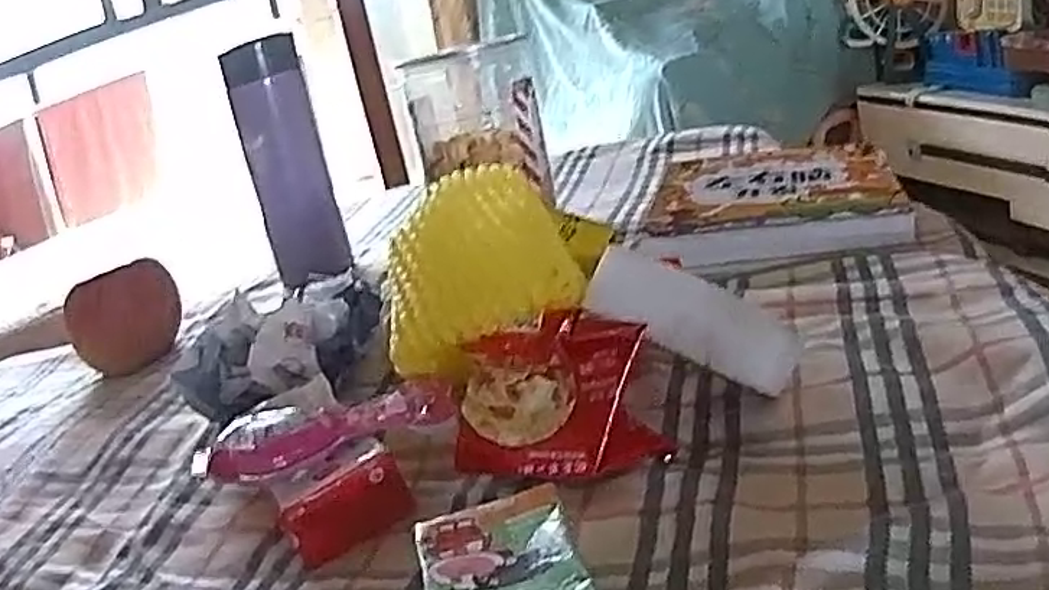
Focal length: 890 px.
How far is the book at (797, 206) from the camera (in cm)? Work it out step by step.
True span: about 16.0 cm
Edge pixels: (643, 221), (906, 196)
Apparent span = sqrt((906 - 643)^2 + (221 - 196)^2) = 264 px
Depth = focal length * true span / apparent span = 890 * 16.0 / 264 = 53.9 cm
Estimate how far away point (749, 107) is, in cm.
189.7
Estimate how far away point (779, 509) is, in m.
0.293
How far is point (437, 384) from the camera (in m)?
0.354
